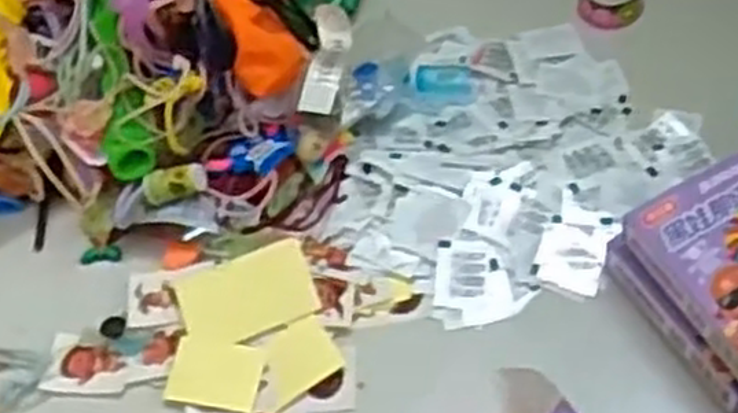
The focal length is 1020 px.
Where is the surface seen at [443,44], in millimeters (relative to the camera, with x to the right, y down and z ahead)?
(40, -86, 548)

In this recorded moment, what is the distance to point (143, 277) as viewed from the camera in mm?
490

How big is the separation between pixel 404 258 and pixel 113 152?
148 mm

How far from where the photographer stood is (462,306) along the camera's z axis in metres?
0.46

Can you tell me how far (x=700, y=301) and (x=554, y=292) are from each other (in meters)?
0.08

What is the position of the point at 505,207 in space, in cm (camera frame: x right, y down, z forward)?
(6.4, 0.1, 47.7)

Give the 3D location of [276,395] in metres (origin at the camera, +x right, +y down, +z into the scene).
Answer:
(-0.040, 0.083, 0.448)

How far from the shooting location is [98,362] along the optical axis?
47.2 cm

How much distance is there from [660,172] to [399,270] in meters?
0.14

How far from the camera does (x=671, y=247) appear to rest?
0.41 meters

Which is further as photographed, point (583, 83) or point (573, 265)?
point (583, 83)

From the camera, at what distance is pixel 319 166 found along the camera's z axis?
0.50m

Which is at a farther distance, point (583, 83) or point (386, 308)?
point (583, 83)

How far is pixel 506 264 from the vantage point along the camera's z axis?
46.6 centimetres

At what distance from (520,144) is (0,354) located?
26.4cm

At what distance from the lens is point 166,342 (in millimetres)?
472

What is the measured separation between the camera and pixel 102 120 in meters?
0.50

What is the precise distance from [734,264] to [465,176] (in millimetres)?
135

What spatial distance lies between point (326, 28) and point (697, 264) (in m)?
0.21

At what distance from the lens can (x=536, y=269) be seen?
463 mm
